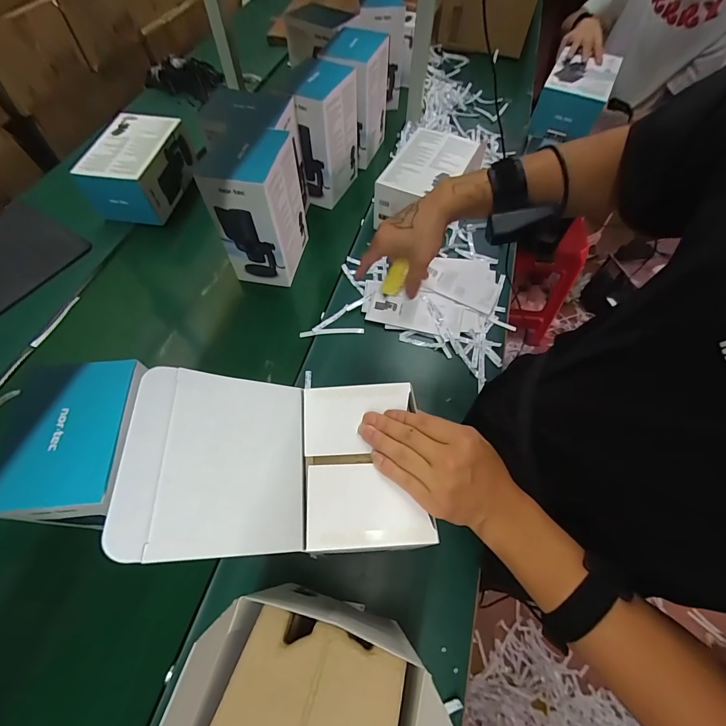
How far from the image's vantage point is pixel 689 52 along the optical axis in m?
0.981

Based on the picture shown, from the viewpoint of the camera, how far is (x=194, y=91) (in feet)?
3.395

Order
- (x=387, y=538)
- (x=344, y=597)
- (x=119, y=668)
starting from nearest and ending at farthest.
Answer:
(x=387, y=538), (x=344, y=597), (x=119, y=668)

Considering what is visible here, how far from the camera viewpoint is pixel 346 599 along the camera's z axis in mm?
468

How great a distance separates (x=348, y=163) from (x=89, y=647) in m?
1.044

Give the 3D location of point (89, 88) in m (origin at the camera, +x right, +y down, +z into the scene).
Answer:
(-0.744, -0.746, 0.961)

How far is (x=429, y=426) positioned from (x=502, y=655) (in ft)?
3.678

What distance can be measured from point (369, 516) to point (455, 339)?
43.0 centimetres

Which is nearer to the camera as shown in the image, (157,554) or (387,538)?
(157,554)

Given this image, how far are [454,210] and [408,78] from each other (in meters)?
0.979

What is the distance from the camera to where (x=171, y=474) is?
25.9cm

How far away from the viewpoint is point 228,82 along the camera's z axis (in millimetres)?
1028

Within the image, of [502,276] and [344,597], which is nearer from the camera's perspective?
[344,597]

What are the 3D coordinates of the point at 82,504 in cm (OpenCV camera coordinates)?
(-24.8, 12.5, 31.3)

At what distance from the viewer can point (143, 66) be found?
1.090 meters

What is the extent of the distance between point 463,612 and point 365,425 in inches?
12.89

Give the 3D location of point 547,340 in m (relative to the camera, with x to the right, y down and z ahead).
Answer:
(0.814, -0.099, 1.557)

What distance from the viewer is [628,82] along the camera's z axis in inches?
42.75

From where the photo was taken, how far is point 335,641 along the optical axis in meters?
0.273

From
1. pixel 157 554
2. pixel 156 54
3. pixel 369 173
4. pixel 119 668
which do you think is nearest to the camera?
pixel 157 554

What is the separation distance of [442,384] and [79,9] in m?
1.280

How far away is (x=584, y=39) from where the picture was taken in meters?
0.869

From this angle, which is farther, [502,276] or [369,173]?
[369,173]
